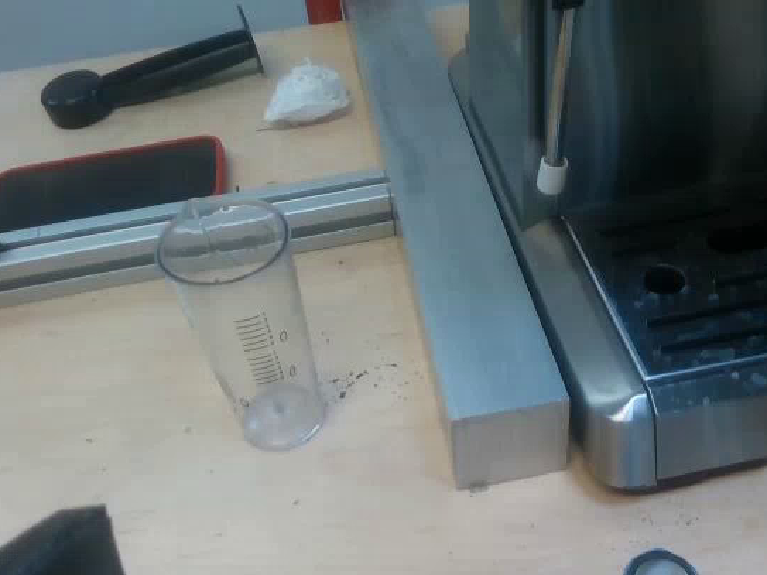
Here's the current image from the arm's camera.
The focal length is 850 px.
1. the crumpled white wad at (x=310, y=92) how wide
~0.05 metres
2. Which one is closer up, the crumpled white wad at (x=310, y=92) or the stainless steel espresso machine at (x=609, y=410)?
the stainless steel espresso machine
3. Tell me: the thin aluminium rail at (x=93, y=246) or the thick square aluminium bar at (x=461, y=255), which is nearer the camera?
the thick square aluminium bar
